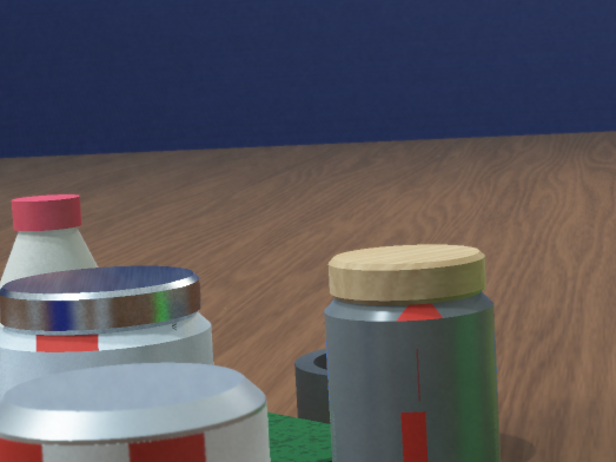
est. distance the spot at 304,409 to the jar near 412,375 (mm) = 183
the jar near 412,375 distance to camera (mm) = 606
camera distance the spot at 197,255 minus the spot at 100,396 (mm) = 1334
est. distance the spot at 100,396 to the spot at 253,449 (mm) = 30
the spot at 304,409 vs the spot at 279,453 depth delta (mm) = 107
